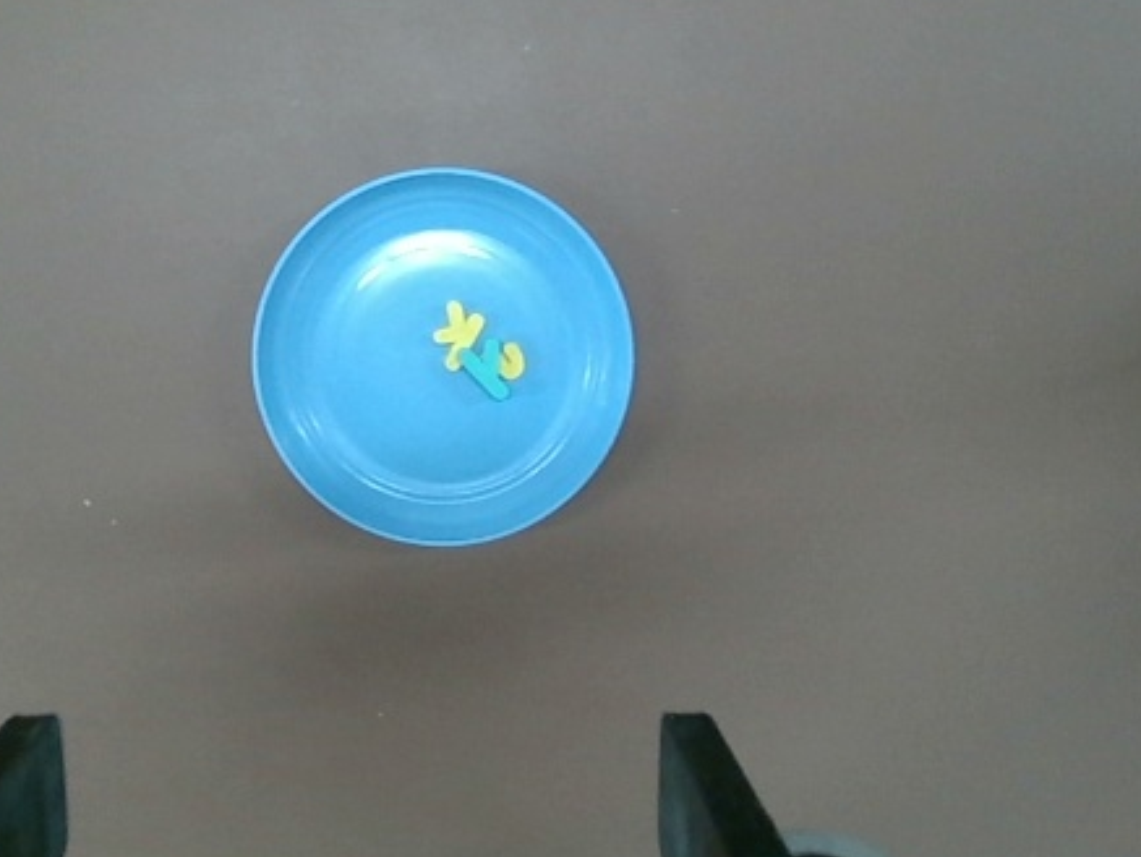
Grasp planning: width of the blue plate at pixel [439, 340]?
A: 890 millimeters
B: 419 millimeters
C: 197 millimeters
C
Need depth of the blue plate at pixel [439, 340] from the camera.
A: 541 millimeters
B: 290 millimeters
A
